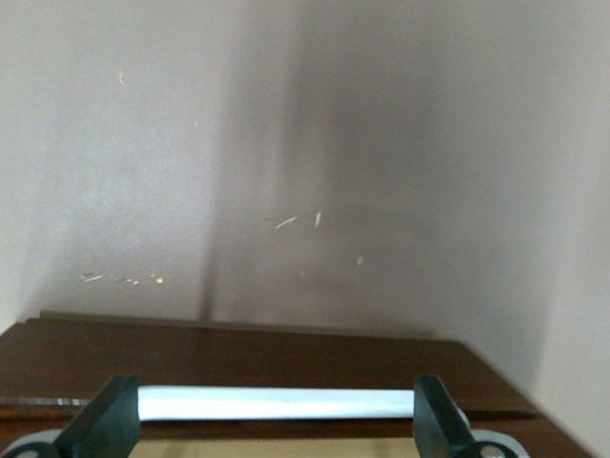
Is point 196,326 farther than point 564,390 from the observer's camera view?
No

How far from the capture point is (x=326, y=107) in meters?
0.338

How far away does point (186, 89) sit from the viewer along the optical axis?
0.317m

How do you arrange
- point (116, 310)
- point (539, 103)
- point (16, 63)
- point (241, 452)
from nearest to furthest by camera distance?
point (241, 452) < point (16, 63) < point (116, 310) < point (539, 103)

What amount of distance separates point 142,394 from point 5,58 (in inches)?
9.23

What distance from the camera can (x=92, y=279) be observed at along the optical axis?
331 mm

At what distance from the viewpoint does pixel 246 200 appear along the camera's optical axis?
341mm

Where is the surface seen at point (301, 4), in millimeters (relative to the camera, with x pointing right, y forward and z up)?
(-2, 320, 156)

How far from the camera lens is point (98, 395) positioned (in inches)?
5.40

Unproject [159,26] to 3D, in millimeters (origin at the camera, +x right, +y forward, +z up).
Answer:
(-97, 306, 135)

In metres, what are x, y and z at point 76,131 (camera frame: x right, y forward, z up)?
(-0.152, 0.310, 0.065)

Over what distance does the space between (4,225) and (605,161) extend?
465 millimetres

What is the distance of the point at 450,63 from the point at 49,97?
0.284m

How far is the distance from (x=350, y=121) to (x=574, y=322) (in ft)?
0.889

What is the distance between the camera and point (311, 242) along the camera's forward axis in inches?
14.02

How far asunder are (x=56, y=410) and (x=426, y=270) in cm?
27.0

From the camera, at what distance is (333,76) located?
0.334 m

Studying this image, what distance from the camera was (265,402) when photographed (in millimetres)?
216

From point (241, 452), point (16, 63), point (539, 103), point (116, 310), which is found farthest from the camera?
point (539, 103)

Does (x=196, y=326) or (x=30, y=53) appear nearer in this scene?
(x=30, y=53)

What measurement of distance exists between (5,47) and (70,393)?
0.712ft

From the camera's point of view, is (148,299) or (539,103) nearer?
(148,299)

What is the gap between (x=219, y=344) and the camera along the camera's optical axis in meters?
0.324
